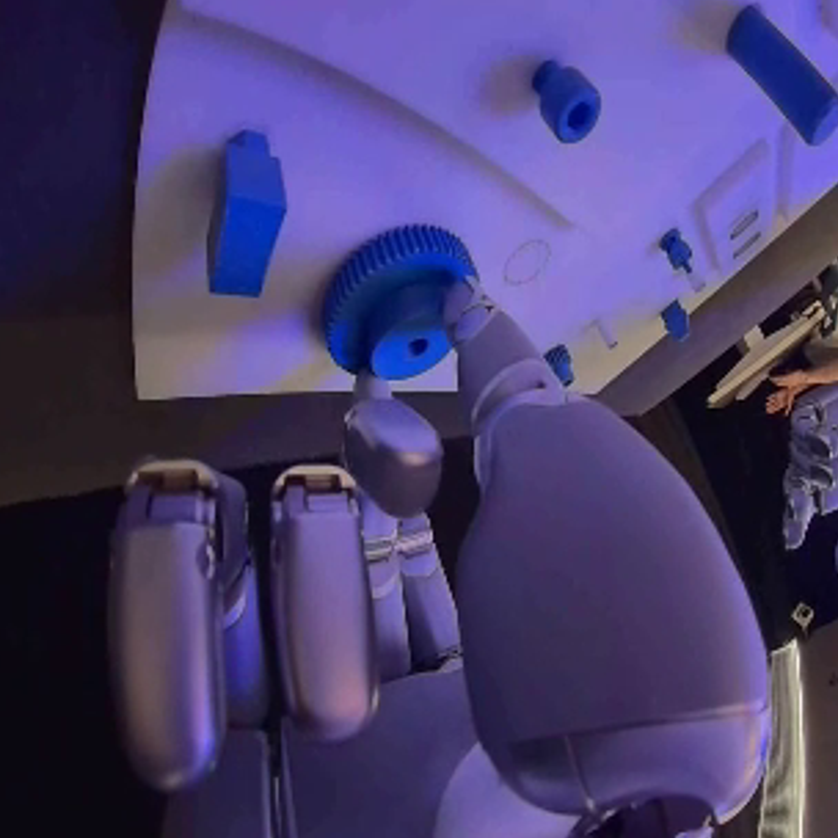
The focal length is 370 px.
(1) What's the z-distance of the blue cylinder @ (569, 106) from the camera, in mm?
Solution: 65 millimeters
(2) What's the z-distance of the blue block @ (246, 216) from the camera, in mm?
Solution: 58 millimeters
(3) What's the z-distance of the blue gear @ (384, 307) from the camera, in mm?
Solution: 115 millimeters
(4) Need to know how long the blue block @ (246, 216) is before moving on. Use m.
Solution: 0.030 meters
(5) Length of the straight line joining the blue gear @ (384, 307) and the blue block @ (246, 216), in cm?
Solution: 5.9 centimeters
